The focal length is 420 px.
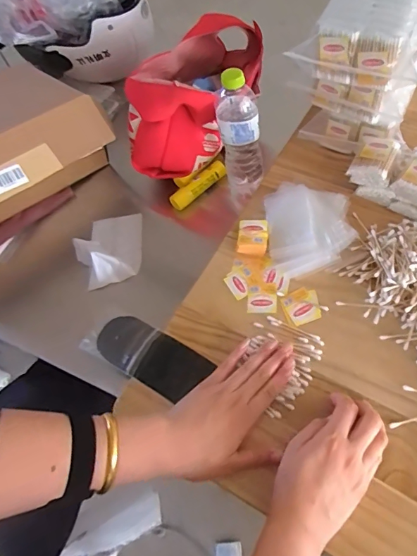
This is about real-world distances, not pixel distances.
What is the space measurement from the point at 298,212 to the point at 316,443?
30.4cm

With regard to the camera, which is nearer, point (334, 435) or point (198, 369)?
point (334, 435)

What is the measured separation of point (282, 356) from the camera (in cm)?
51.3

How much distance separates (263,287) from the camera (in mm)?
575

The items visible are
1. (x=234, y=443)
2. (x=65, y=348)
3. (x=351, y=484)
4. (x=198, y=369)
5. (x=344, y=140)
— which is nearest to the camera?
(x=351, y=484)

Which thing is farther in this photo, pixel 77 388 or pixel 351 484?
pixel 77 388

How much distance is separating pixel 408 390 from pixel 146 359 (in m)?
0.318

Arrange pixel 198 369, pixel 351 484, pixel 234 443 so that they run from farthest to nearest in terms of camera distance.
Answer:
pixel 198 369
pixel 234 443
pixel 351 484

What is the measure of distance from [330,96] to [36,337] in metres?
0.609

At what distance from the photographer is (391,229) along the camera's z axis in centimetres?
55.3

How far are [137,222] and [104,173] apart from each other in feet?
0.516

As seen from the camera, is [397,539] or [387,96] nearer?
[397,539]

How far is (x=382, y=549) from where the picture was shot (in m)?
0.424

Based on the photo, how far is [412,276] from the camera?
1.639 feet

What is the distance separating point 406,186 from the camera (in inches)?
21.22

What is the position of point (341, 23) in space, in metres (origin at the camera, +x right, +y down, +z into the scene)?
(0.172, -0.330, 0.480)

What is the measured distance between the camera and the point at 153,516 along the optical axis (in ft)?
2.268

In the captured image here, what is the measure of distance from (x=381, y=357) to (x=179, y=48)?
57.9cm

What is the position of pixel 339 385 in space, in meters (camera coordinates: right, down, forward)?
(0.158, 0.123, 0.502)

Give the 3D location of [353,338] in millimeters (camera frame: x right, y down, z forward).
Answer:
(184, 73, 521)

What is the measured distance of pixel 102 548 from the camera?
0.645m

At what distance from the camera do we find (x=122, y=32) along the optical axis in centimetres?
78.1

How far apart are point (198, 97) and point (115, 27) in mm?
302
